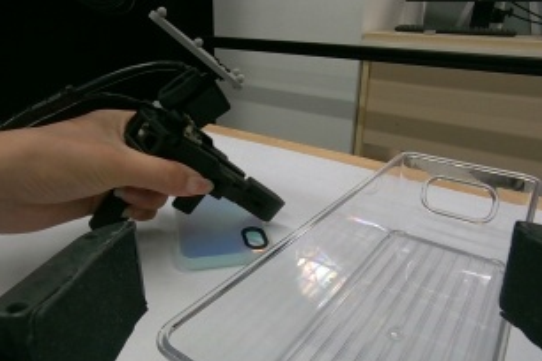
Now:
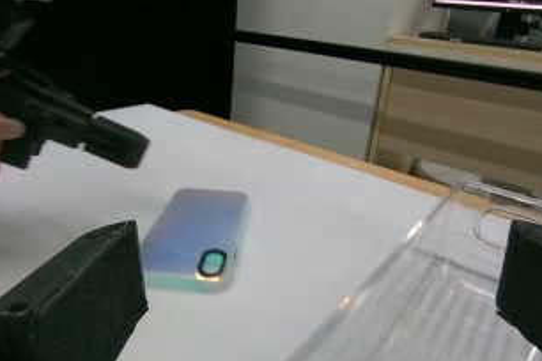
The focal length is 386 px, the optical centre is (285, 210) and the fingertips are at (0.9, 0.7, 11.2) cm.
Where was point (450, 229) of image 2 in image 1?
[399, 202]
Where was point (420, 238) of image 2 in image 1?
[362, 209]
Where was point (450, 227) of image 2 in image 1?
[399, 200]
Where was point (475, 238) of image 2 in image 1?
[424, 209]
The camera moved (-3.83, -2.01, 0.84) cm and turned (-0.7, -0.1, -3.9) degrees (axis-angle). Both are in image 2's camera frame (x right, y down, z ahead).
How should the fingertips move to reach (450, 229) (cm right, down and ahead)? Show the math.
Match in image 1: (399, 202)
Lens distortion: small
Corrected for the turn = (399, 202) rotated by (0.7, 0.1, 3.9) degrees = (400, 205)
Parallax in x = 400 - 450 = -50 px
Pixels from centre = 400 - 285 = 115 px
Depth = (focal length * move right - pixels from centre * move ahead) / parallax = (386 * (-3.83) - 115 * 0.84) / (-50) = (-1478.38 - 96.6) / (-50) = -1574.98 / (-50) = 31.5 cm
Right of the camera = (x - centre x) * depth / focal length = (450 - 285) * 31.5 / 386 = 13.5 cm
Down from the camera = (y - centre y) * depth / focal length = (229 - 210) * 31.5 / 386 = 1.6 cm
Offset = (right, down, depth) - fingertips = (13.5, 1.6, 31.5) - (0.9, 0.7, 11.2) = (12.6, 0.9, 20.3) cm
Between the fingers? no
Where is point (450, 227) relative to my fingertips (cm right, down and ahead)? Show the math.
Match in image 1: (399, 200)
Lens distortion: small
Corrected for the turn = (399, 200) rotated by (0.7, 0.1, 3.9) degrees = (400, 203)
Parallax in x = 400 - 450 = -50 px
Pixels from centre = 400 - 285 = 115 px
Depth = (focal length * move right - pixels from centre * move ahead) / parallax = (386 * (-3.83) - 115 * 0.84) / (-50) = (-1478.38 - 96.6) / (-50) = -1574.98 / (-50) = 31.5 cm
Right of the camera = (x - centre x) * depth / focal length = (450 - 285) * 31.5 / 386 = 13.5 cm
Down from the camera = (y - centre y) * depth / focal length = (227 - 210) * 31.5 / 386 = 1.4 cm
Offset = (right, down, depth) - fingertips = (13.5, 1.4, 31.5) - (0.9, 0.7, 11.2) = (12.6, 0.7, 20.3) cm
Between the fingers? no
